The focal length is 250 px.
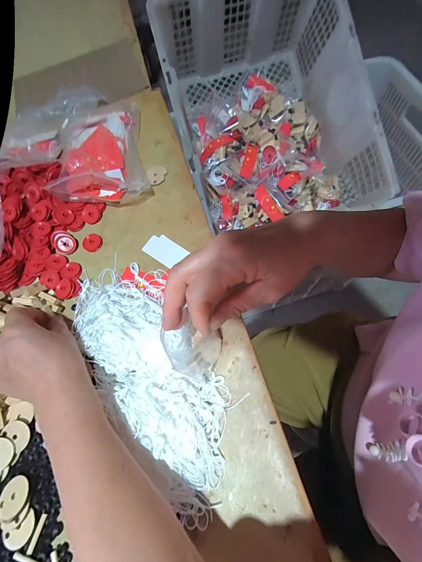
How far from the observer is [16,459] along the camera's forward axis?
28.9 cm

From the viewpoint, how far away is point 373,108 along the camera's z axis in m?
0.44

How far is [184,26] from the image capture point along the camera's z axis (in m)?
0.48

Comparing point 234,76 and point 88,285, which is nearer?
point 88,285

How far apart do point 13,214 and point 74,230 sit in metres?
0.08

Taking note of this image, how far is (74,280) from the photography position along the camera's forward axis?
361 millimetres

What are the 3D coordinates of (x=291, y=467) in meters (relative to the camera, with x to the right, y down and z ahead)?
(0.084, 0.194, 0.261)

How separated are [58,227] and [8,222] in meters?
0.07

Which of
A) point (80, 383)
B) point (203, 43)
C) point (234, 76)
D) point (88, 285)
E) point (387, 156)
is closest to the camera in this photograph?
point (80, 383)

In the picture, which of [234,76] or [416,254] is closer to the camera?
[416,254]

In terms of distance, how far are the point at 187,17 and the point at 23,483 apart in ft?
2.44

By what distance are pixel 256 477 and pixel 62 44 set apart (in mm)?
965

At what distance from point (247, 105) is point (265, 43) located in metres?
0.13

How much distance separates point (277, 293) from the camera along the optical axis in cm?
19.8

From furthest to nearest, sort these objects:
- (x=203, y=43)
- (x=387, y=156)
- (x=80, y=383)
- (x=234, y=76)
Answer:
(x=234, y=76) > (x=203, y=43) > (x=387, y=156) > (x=80, y=383)

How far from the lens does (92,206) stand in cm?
39.7

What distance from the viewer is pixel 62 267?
36.9cm

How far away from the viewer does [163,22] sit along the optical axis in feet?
1.50

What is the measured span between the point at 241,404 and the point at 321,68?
61.2 centimetres

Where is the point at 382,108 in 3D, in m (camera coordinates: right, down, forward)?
(0.448, -0.450, 0.654)

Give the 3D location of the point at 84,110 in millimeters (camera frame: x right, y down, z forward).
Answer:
(-225, -304, 446)

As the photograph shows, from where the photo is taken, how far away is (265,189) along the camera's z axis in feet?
1.75

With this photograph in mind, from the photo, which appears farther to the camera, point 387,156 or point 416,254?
point 387,156
